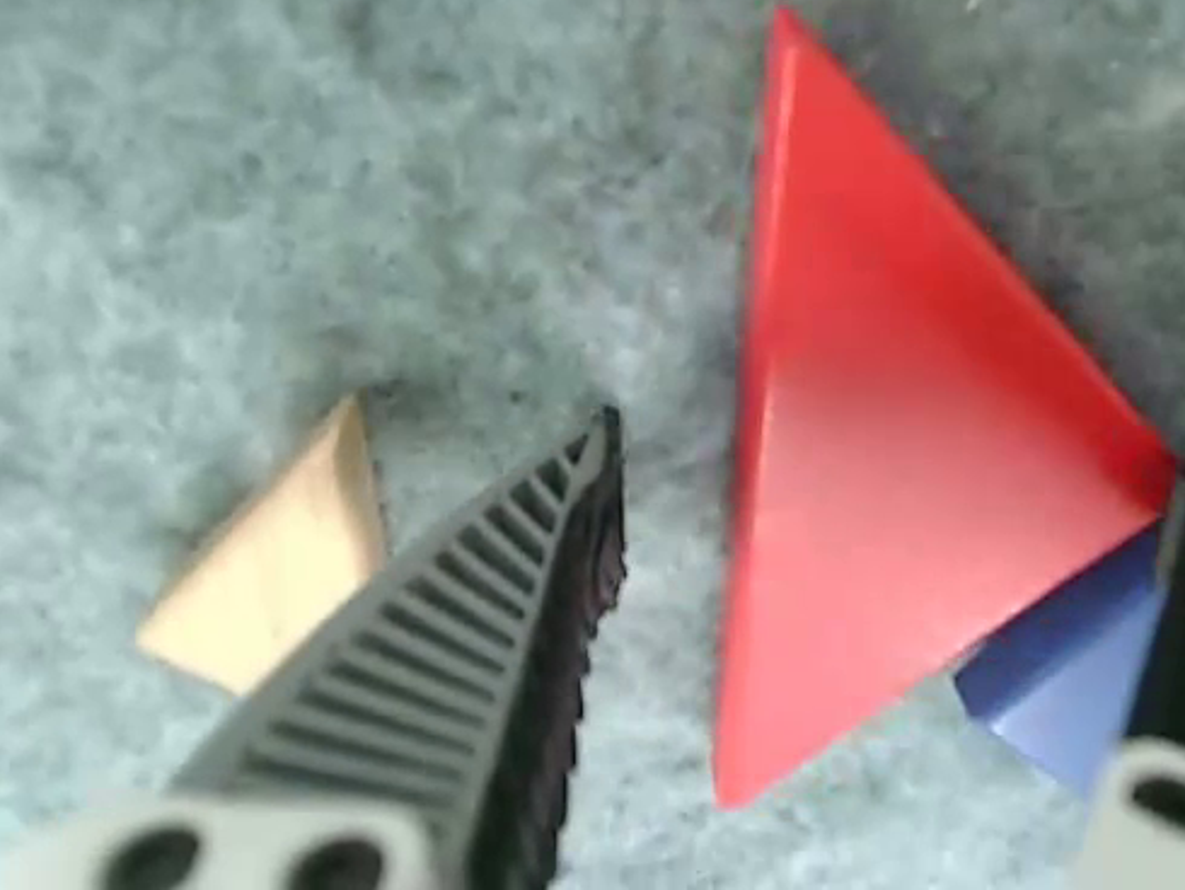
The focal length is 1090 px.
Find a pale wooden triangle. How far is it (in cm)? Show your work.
Location: (272, 559)
Opposite edges: (183, 669), (373, 470)
Size in pixels = sqrt((373 - 183)**2 + (669 - 470)**2) = 275 px
Physical size ~ 2.9 cm
Distance from the camera = focal length * physical size / size in pixels = 1090 * 2.9 / 275 = 11.5 cm
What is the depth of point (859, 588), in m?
0.118
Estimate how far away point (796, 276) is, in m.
0.101
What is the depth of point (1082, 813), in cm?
15.6
